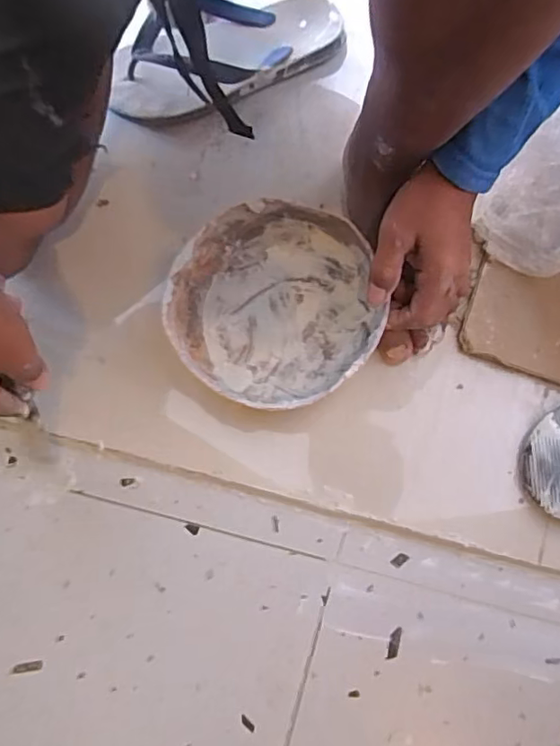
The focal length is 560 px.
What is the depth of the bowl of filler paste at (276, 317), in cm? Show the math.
Edges: (161, 306), (389, 306)
Actual size ≈ 19.4 cm
Size in pixels = 389 - 161 = 228 px
Distance = focal length * actual size / size in pixels = 560 * 19.4 / 228 = 47.6 cm
